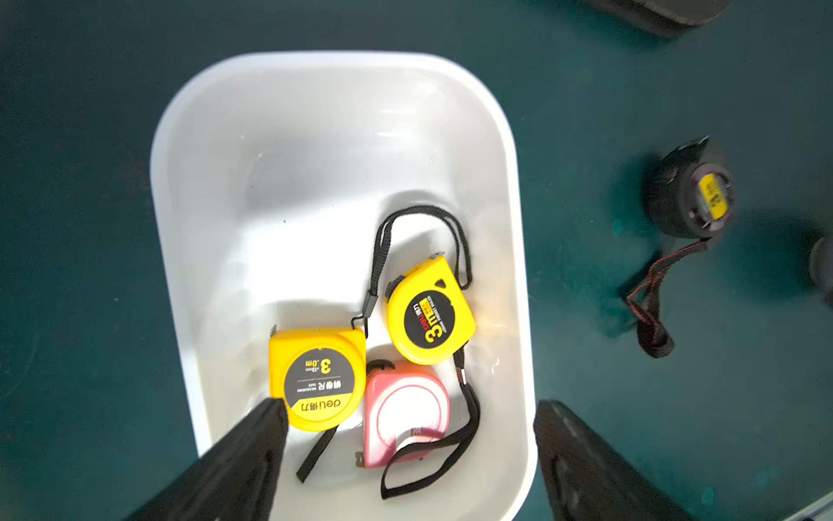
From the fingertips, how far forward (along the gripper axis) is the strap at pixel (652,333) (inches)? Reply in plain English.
Around 4.9 in to go.
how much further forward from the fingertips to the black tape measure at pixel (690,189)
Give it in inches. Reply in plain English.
About 5.7 in along the axis.
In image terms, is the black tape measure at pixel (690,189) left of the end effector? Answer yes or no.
no
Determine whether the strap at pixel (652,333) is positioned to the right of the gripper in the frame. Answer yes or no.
yes
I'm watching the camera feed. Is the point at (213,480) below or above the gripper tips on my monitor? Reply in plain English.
The point at (213,480) appears below the gripper tips in the photo.
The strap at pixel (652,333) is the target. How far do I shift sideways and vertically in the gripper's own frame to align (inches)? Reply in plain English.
Move 7.8 in to the right and 3.0 in down.
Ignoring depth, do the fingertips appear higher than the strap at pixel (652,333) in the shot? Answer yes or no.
No.
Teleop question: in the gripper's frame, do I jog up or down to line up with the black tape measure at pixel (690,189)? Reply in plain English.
Shift up.
